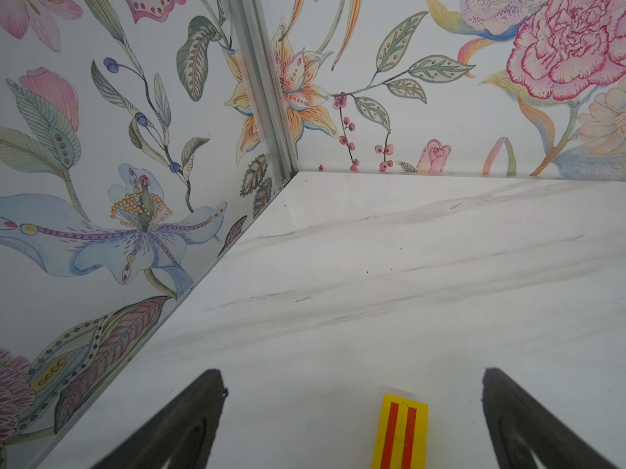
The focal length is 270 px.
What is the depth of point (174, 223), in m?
0.337
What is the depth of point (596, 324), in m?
0.210
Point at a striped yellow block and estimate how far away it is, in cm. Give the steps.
Position in the image: (401, 440)
Edges: (377, 436), (425, 443)
Apparent size = sqrt((425 - 377)^2 + (443 - 436)^2) = 49 px
Actual size: about 2.8 cm
Distance from the camera = focal length * actual size / apparent size = 270 * 2.8 / 49 = 15.4 cm
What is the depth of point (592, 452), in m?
0.061
